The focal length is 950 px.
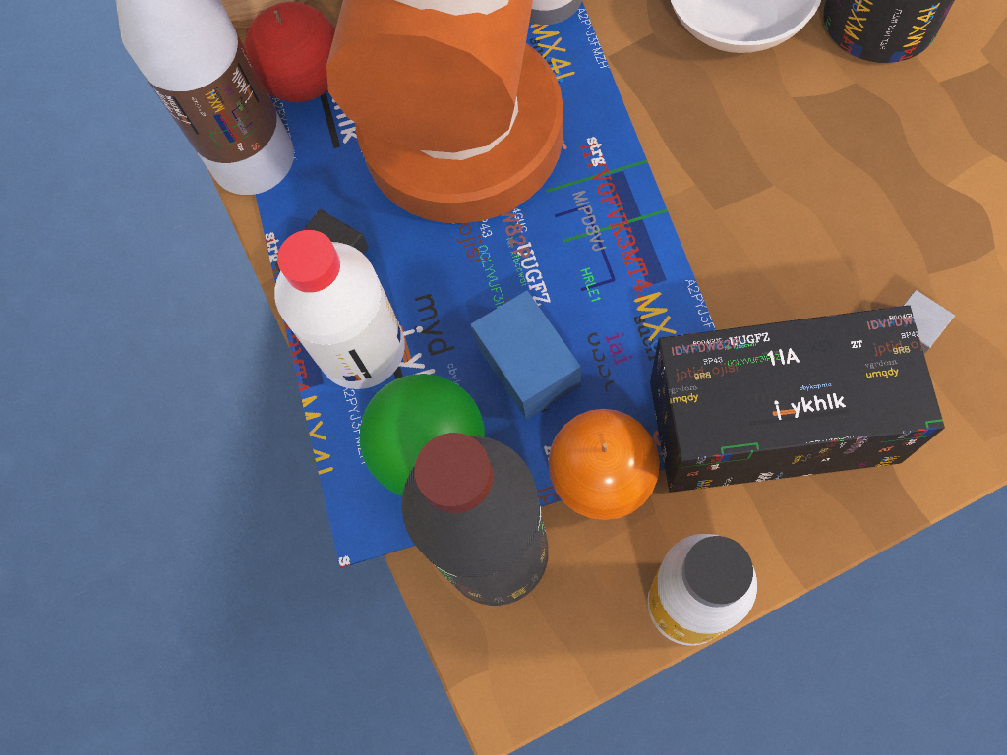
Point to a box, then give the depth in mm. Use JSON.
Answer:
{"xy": [793, 398], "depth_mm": 498}

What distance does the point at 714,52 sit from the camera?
667 mm

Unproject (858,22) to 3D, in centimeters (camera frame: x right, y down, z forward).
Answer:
(23.4, -23.5, 62.4)

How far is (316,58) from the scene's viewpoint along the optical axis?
63.2 cm

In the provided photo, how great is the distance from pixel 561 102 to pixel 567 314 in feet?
0.463

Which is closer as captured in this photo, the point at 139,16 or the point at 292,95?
the point at 139,16

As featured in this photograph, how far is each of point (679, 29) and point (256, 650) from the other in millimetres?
935

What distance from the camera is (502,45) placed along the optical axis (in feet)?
1.638

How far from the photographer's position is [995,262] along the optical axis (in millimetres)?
597

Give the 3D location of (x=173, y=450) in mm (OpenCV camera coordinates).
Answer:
(-466, 103, 1335)

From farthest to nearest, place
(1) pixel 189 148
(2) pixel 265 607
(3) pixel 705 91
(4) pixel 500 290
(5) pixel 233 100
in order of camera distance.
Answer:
(1) pixel 189 148
(2) pixel 265 607
(3) pixel 705 91
(4) pixel 500 290
(5) pixel 233 100

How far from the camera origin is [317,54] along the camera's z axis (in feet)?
2.073

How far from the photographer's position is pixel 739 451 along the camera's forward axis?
1.611 ft

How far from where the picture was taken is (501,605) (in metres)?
0.546

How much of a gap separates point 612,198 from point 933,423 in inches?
9.92

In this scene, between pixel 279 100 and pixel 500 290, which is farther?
pixel 279 100

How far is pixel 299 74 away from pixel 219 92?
0.088 meters

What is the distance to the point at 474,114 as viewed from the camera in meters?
0.530
